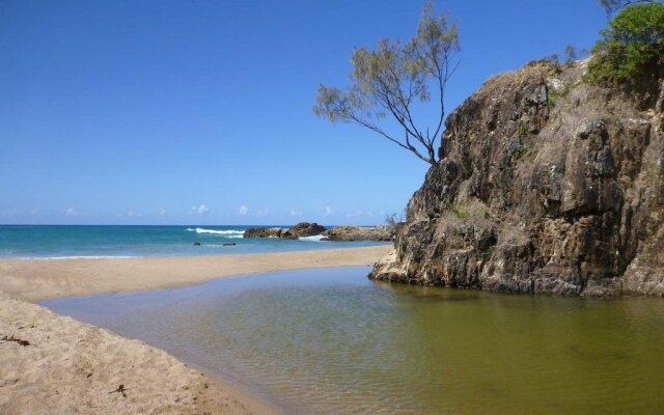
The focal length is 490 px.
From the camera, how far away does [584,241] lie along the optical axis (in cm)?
1862

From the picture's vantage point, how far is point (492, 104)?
23.6m

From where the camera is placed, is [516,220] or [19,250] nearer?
[516,220]

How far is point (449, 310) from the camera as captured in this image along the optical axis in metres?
16.2

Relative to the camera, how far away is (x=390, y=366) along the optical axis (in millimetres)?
9945

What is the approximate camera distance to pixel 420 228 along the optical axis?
76.9 feet

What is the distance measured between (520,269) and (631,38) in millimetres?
10612

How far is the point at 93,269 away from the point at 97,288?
20.4ft

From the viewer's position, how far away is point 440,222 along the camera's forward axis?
23.2 m

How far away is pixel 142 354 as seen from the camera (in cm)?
929

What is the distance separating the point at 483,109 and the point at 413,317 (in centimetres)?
1318

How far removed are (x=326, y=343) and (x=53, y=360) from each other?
19.4ft

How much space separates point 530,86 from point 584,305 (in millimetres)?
10619

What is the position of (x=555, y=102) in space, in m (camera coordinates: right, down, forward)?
(9.83, -4.63, 21.61)

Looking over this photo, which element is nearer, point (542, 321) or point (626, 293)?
point (542, 321)

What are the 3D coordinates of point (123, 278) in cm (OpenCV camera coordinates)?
(-1056, 361, 2495)

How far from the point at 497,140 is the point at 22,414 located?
2116 centimetres

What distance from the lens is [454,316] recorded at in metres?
15.2

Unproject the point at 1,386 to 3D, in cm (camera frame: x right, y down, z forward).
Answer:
(-465, 252, 693)

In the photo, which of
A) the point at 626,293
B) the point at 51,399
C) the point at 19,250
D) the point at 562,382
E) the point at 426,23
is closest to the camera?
the point at 51,399

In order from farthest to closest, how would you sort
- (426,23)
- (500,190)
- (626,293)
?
(426,23)
(500,190)
(626,293)

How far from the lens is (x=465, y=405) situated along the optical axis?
25.6 ft

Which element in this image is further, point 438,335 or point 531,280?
point 531,280
